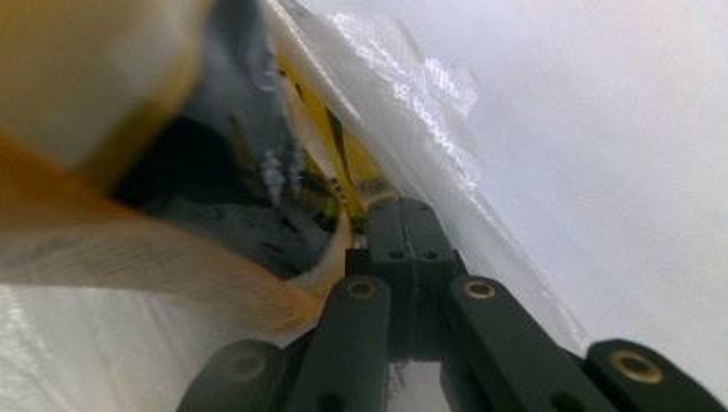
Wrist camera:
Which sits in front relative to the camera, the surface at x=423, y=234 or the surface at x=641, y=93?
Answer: the surface at x=423, y=234
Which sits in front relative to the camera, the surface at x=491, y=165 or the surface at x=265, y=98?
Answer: the surface at x=265, y=98
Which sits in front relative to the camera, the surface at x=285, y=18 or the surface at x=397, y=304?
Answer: the surface at x=397, y=304
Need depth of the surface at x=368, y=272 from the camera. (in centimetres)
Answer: 8.6 centimetres
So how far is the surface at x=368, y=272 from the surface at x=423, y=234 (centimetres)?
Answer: 1.6 centimetres
